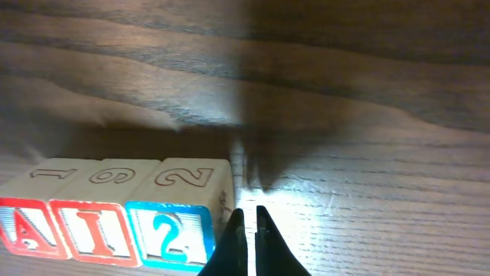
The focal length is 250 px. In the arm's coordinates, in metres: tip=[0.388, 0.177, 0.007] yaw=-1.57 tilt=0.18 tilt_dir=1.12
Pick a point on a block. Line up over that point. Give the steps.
Block: at (33, 238)
Going straight down, the gripper lands at: (247, 204)
Gap right in the image ~ -0.078 m
Gap up in the image ~ -0.004 m
Image right, in the arm's axes = (cos(yaw), sin(yaw)) = (cos(-1.57), sin(-1.57)) = (0.001, -1.000)
Image up, in the arm's axes = (-sin(yaw), cos(yaw)) = (1.000, 0.001)
Move = gap right * image right + gap up * image up = -0.078 * (0.001, -1.000) + (-0.004) * (1.000, 0.001) = (-0.004, 0.078) m
New position = tip + move = (0.388, 0.177) + (-0.004, 0.078) = (0.384, 0.255) m
Length of the move = sqrt((-0.004)**2 + 0.078**2) = 0.078 m
Lined up already (within 0.02 m)? 0.078 >= 0.02, so no
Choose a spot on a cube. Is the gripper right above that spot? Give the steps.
Cube: at (179, 205)
Going straight down, the gripper lands at: (247, 204)
Gap right in the image ~ -0.017 m
Gap up in the image ~ 0.018 m
Image right, in the arm's axes = (cos(yaw), sin(yaw)) = (cos(-1.57), sin(-1.57)) = (0.001, -1.000)
Image up, in the arm's axes = (-sin(yaw), cos(yaw)) = (1.000, 0.001)
Move = gap right * image right + gap up * image up = -0.017 * (0.001, -1.000) + 0.018 * (1.000, 0.001) = (0.018, 0.017) m
New position = tip + move = (0.388, 0.177) + (0.018, 0.017) = (0.406, 0.194) m
Length of the move = sqrt(0.018**2 + 0.017**2) = 0.025 m
Lined up (within 0.02 m)? 0.025 >= 0.02, so no
